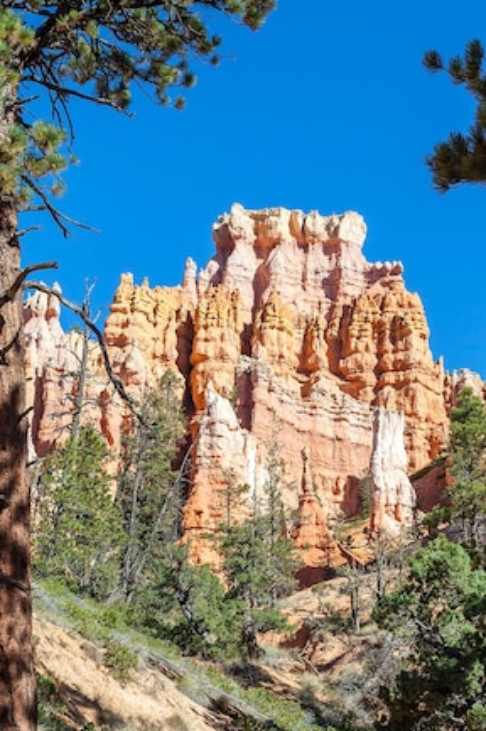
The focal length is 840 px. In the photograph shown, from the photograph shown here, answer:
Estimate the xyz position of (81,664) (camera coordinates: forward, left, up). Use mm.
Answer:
(14133, 2651, -4917)

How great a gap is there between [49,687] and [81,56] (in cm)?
788

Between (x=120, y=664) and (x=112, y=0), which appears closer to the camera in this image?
(x=112, y=0)

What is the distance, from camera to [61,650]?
13.9 metres

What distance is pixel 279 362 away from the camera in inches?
3146

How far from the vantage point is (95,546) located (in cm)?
2411

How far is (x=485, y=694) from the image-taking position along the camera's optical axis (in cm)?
897

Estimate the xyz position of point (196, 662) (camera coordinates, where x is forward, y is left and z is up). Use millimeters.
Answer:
(24038, 1298, -8341)

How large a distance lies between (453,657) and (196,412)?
214ft

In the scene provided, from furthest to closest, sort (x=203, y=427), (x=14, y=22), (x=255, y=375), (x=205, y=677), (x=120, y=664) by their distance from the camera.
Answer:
(x=255, y=375) > (x=203, y=427) > (x=205, y=677) > (x=120, y=664) > (x=14, y=22)

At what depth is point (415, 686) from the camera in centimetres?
976

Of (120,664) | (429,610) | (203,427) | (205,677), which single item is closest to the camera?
(429,610)

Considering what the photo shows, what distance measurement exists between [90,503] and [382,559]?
1789cm

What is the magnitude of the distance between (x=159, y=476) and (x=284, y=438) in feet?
91.1

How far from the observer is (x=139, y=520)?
40360 millimetres

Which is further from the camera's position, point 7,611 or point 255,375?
point 255,375

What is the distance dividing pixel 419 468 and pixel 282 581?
37.1 metres

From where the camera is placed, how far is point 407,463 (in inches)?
2724

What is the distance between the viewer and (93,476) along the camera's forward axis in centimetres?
2600

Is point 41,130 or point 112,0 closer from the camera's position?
point 41,130

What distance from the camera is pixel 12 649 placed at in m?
7.47

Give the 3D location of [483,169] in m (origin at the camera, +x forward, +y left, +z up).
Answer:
(6.74, -1.94, 1.58)

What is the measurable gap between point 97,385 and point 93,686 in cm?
5681
